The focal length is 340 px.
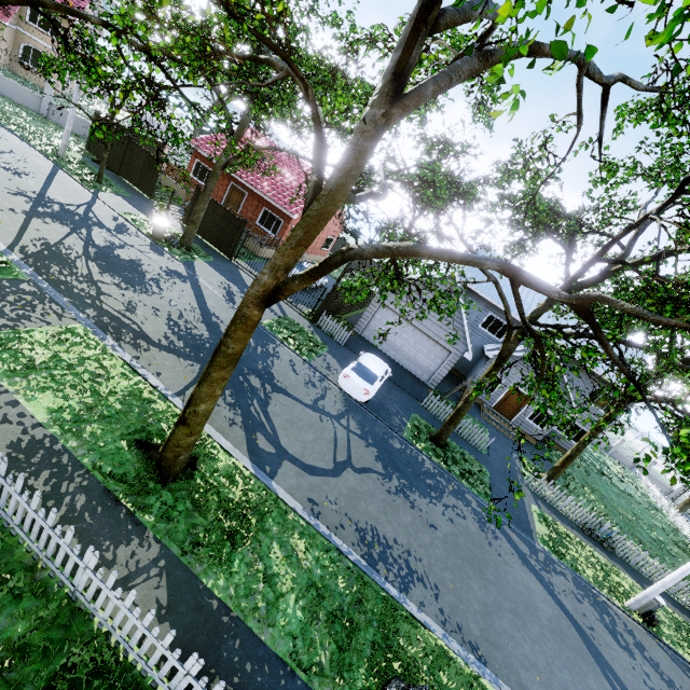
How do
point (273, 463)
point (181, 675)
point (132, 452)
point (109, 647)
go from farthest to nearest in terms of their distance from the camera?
point (273, 463)
point (132, 452)
point (109, 647)
point (181, 675)

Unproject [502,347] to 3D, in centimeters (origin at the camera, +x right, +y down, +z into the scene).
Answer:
(647, 11, 1412)

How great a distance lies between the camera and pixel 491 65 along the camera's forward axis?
17.4 ft

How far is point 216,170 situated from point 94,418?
1435 cm

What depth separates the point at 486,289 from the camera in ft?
84.4

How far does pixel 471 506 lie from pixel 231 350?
11.9 meters

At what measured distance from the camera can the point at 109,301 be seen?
11625 millimetres

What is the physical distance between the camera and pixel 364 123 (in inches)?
195

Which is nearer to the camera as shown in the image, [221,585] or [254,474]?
[221,585]

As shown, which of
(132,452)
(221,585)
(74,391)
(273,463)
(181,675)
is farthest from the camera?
(273,463)

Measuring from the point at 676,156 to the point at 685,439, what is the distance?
9.90 metres

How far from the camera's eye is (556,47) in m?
2.01

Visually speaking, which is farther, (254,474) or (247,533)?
(254,474)

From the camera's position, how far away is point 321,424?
12539mm

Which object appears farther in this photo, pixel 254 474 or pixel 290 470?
pixel 290 470

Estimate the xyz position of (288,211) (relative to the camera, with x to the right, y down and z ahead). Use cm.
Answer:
(-402, -947, 2453)

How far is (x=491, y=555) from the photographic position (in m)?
11.7

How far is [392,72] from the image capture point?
4.91 meters

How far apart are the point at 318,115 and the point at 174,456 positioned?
7342mm

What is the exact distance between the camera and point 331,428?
12656 millimetres

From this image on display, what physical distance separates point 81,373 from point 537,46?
11375 mm

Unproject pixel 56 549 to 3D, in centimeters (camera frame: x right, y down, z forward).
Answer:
(-461, 326, 551)

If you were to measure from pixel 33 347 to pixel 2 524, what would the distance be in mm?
4593
